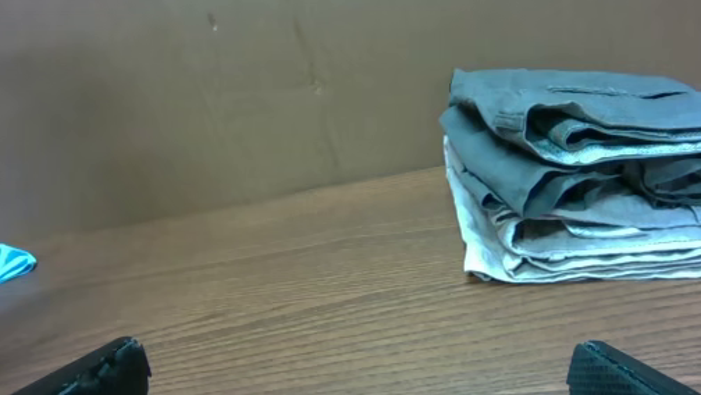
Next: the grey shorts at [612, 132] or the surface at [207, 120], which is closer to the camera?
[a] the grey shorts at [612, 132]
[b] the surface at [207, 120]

a

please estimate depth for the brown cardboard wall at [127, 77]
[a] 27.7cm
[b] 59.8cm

b

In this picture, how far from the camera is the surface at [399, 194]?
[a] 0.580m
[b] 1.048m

a

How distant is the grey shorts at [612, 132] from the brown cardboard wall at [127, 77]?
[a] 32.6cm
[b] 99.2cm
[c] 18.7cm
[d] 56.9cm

d

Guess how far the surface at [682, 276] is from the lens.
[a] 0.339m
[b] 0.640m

a

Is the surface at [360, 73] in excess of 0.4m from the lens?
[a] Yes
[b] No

a

